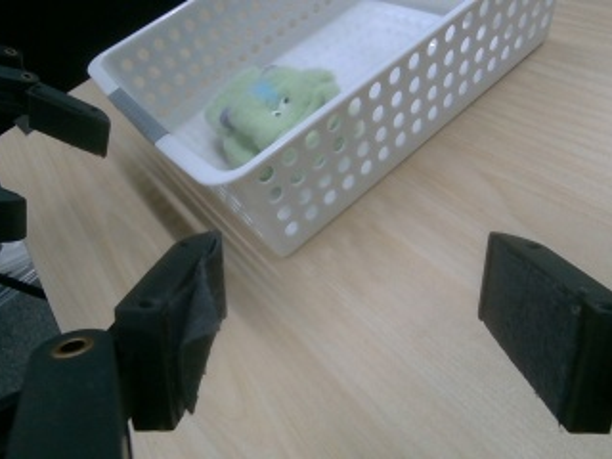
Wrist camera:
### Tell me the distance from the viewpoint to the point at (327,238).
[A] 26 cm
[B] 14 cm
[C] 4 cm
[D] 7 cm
A

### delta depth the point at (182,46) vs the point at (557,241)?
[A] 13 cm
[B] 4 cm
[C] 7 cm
A

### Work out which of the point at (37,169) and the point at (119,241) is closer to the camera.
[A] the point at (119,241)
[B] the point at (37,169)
A

